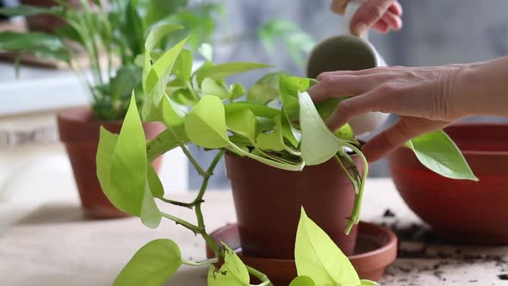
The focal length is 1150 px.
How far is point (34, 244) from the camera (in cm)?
135.8
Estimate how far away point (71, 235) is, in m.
1.396
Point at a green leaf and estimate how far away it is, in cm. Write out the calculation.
Pixel: (129, 164)
Edges: (126, 212), (133, 93)
Span in the image = sqrt((133 - 126)^2 + (212 - 93)^2) = 119 px
True span ≈ 10.4 cm
Depth = focal length * true span / span in the image = 1150 * 10.4 / 119 = 100.5 cm
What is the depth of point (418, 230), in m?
1.388
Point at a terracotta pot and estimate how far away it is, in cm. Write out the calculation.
Pixel: (284, 203)
Edges: (234, 202), (351, 207)
Span in the image = sqrt((351 - 234)^2 + (207 - 202)^2) = 117 px
True span ≈ 11.5 cm
Depth = focal length * true span / span in the image = 1150 * 11.5 / 117 = 113.0 cm
